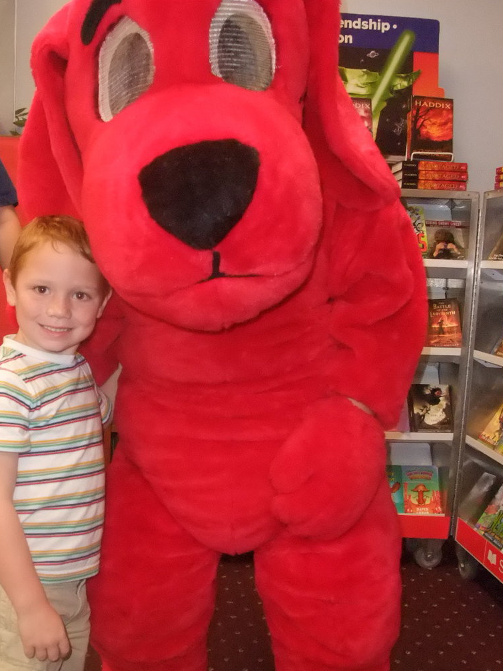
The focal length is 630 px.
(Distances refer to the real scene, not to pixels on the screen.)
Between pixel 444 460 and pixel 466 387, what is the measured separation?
1.02ft

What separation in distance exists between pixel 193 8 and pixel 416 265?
0.47 meters

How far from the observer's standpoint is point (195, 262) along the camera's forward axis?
681mm

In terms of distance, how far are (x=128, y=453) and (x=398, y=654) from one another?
41.5 inches

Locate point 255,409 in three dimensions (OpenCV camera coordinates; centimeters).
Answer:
(1, 11, 90)

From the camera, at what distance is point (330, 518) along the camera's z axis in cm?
85

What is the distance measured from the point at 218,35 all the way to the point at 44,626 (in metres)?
0.79

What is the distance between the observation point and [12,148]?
2.06 meters

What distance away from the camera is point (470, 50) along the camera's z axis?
8.27 feet

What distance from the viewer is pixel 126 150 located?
70cm

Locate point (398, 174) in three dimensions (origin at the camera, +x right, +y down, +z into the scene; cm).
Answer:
(48, -52, 204)

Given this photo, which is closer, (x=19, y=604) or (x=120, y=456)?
(x=19, y=604)

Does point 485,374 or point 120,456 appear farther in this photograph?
point 485,374

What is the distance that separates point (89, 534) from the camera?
929mm

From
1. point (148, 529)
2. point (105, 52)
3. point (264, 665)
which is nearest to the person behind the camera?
point (105, 52)

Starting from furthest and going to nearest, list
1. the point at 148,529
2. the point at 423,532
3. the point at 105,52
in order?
1. the point at 423,532
2. the point at 148,529
3. the point at 105,52

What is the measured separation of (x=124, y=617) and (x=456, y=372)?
1.57 meters

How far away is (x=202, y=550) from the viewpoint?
959 millimetres

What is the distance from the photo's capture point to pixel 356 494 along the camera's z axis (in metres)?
0.86

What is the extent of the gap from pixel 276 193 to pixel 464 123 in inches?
84.6

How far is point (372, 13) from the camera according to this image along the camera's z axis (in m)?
2.47

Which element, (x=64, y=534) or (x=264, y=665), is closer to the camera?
(x=64, y=534)

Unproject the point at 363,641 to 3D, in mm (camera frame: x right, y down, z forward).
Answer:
(157, 431, 896)
